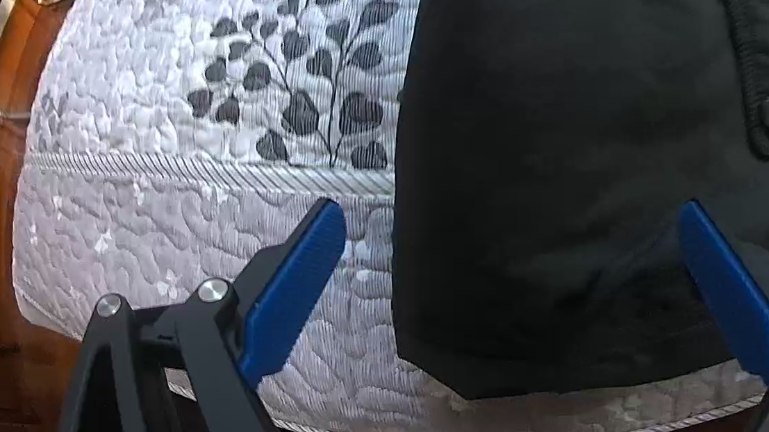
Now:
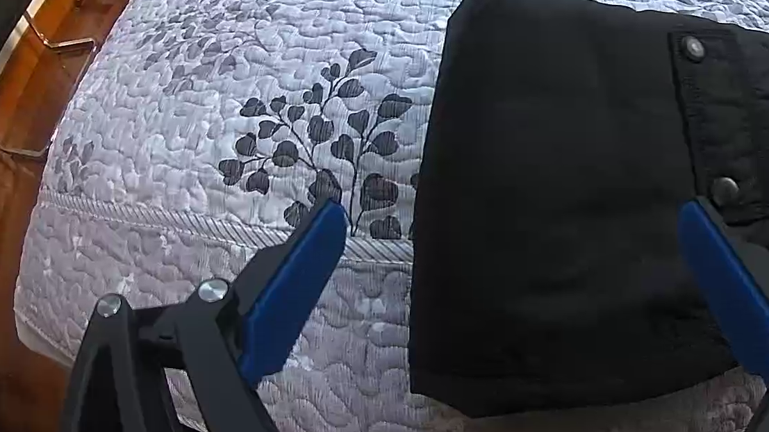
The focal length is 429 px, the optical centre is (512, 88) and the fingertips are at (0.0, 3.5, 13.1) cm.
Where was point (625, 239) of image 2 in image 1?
[662, 172]
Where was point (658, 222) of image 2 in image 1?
[703, 148]
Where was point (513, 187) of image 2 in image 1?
[517, 104]
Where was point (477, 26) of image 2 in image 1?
out of view
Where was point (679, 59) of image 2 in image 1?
out of view
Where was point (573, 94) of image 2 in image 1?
out of view
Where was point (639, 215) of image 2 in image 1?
[679, 141]
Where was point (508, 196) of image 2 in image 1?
[511, 116]
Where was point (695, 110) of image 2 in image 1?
[743, 9]
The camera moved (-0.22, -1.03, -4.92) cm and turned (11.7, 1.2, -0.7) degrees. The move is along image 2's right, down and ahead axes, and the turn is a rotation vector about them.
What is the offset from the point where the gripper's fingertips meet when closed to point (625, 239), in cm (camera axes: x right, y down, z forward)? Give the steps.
Match in image 1: (662, 172)
Lens distortion: small
With the camera's turn undone = (662, 172) rotated by (-11.7, -1.2, 0.7) degrees = (660, 269)
Shift in x = 660 - 625 = 35 px
Pixels from centre = 660 - 512 = 148 px
Depth = (focal length * move right - pixels from centre * move ahead) / shift = (429 * (-0.22) - 148 * (-4.92)) / 35 = (-94.38 - (-728.16)) / 35 = 633.78 / 35 = 18.1 cm
Right of the camera ≈ 5.1 cm
Down from the camera ≈ 6.8 cm
Offset = (right, down, depth) - fingertips = (5.1, 6.8, 18.1) - (0.0, 3.5, 13.1) = (5.1, 3.3, 5.0) cm
Between the fingers? no
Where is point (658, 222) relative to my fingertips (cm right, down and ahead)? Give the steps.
Match in image 1: (703, 148)
Lens distortion: large, but it has little effect on this depth
With the camera's turn undone = (703, 148) rotated by (-11.7, -1.2, 0.7) degrees = (701, 243)
Shift in x = 701 - 658 = 43 px
Pixels from centre = 701 - 512 = 189 px
Depth = (focal length * move right - pixels from centre * move ahead) / shift = (429 * (-0.22) - 189 * (-4.92)) / 43 = (-94.38 - (-929.88)) / 43 = 835.5 / 43 = 19.4 cm
Right of the camera ≈ 7.2 cm
Down from the camera ≈ 6.6 cm
Offset = (right, down, depth) - fingertips = (7.2, 6.6, 19.4) - (0.0, 3.5, 13.1) = (7.2, 3.1, 6.3) cm
Between the fingers? no
